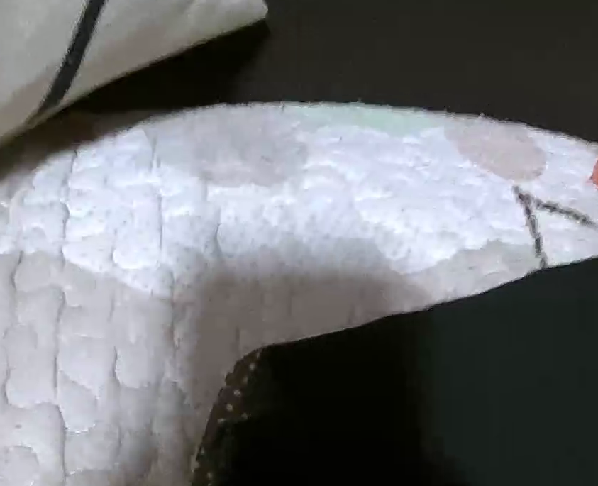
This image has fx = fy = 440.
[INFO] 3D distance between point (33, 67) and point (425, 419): 0.195 m.
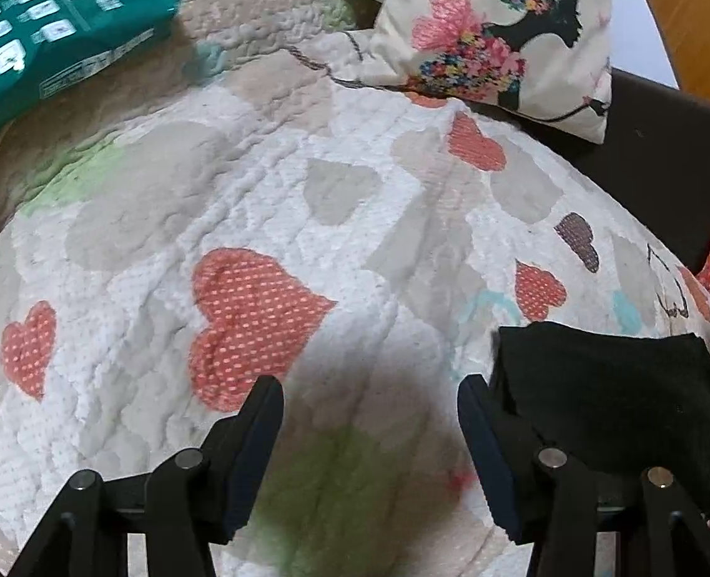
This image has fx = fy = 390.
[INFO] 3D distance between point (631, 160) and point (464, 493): 0.558 m.
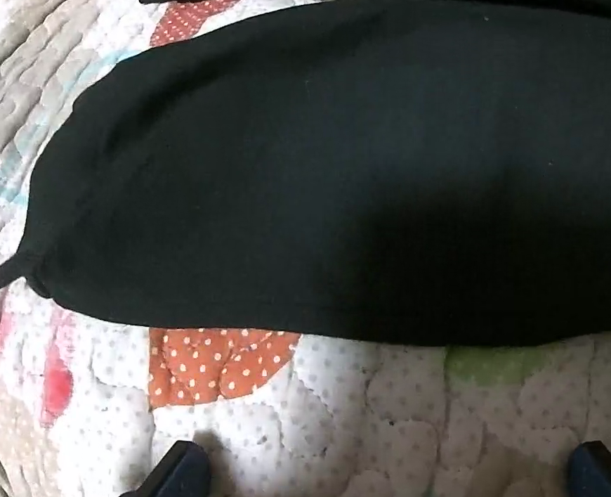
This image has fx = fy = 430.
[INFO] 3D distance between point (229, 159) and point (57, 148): 0.080 m.
